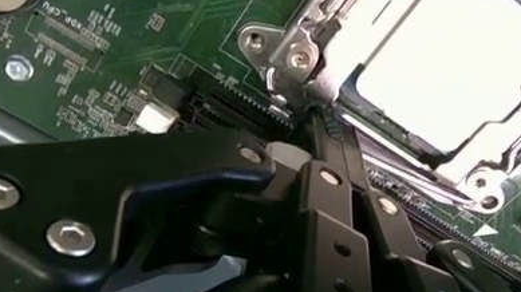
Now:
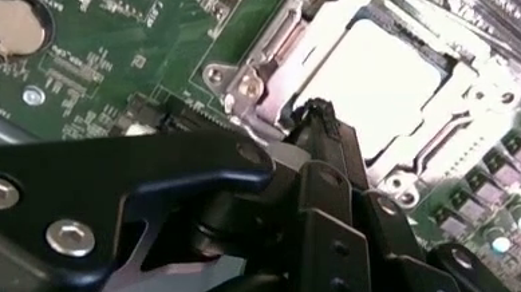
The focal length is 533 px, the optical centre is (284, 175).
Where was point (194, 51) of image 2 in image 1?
[229, 9]
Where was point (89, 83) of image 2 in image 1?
[90, 52]
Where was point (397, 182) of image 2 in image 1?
[480, 182]
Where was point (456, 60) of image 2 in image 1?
out of view
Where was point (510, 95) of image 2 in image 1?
out of view
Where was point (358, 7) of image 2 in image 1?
out of view
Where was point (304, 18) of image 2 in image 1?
out of view
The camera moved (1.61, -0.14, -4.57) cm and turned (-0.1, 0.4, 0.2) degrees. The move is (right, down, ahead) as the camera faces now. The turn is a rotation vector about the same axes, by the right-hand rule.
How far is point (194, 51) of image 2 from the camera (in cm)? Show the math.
In image 1: (229, 9)
Lens distortion: small
Without the rotation = (229, 9) rotated by (0.1, -0.4, -0.2) degrees = (225, 8)
Shift in y = 8 - 51 = -43 px
Pixels from centre = 8 - 175 = -167 px
Depth = (focal length * move down - pixels from centre * move ahead) / shift = (533 * (-0.14) - (-167) * (-4.57)) / (-43) = (-74.62 - 763.19) / (-43) = -837.81 / (-43) = 19.5 cm
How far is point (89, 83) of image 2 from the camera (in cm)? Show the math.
In image 1: (90, 52)
Lens distortion: small
Without the rotation = (90, 52) rotated by (0.1, -0.4, -0.2) degrees = (85, 51)
Shift in y = 51 - 83 = -32 px
Pixels from centre = 51 - 175 = -124 px
Depth = (focal length * move down - pixels from centre * move ahead) / shift = (533 * (-0.14) - (-124) * (-4.57)) / (-32) = (-74.62 - 566.68) / (-32) = -641.3 / (-32) = 20.0 cm
